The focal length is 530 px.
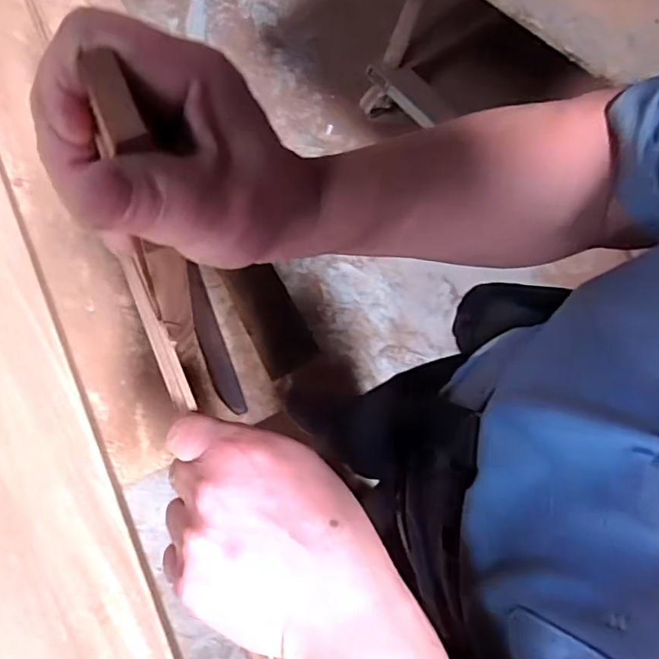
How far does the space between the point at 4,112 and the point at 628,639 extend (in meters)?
0.756

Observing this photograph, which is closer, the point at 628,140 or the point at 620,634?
the point at 620,634

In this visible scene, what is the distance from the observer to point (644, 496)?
0.779 ft

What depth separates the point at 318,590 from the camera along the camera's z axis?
0.238 m

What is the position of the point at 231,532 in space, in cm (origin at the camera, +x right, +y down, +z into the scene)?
(-4.7, 8.7, 24.0)

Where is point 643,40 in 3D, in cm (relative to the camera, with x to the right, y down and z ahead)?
(45.3, -44.2, 84.6)

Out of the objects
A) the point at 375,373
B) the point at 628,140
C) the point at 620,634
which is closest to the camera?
the point at 620,634

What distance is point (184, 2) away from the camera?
1488 mm

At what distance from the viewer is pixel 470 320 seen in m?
0.560

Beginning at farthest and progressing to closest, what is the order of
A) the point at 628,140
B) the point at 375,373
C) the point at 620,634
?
the point at 375,373, the point at 628,140, the point at 620,634

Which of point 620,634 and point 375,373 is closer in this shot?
point 620,634

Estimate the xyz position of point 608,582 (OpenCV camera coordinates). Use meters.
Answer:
(0.104, 0.097, 0.250)

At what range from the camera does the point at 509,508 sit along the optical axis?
31.1cm

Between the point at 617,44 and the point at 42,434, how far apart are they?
37.05 inches

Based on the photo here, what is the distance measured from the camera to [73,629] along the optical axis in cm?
46.2

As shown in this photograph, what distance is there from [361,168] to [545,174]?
0.333 ft

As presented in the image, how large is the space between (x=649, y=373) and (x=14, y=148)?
681 mm

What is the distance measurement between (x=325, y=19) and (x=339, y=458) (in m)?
1.261

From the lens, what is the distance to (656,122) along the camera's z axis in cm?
27.9

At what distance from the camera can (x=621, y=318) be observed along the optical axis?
0.914 feet

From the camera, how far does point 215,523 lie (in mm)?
241

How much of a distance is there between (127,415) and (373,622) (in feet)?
1.293

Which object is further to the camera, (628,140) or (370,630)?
(628,140)
